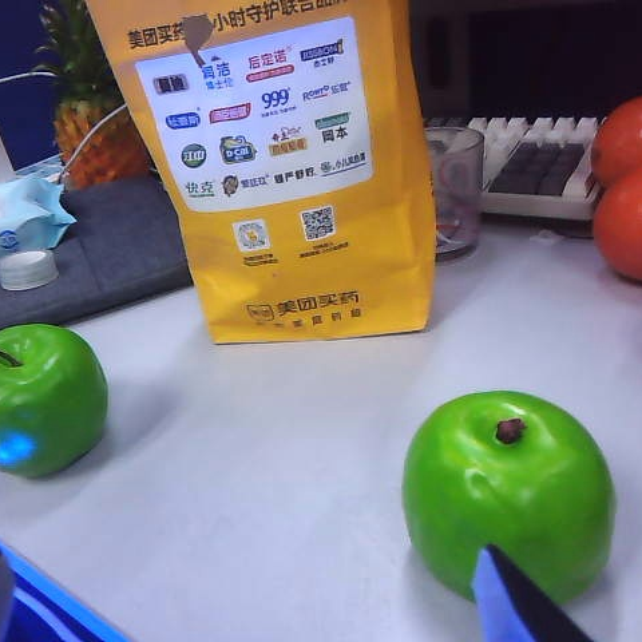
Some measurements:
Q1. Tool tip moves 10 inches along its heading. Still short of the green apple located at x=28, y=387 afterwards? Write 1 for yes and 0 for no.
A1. 0

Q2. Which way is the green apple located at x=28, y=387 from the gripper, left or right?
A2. Left.

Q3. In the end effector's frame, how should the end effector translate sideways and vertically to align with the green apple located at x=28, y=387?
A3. 5.3 inches left / 4.3 inches down.

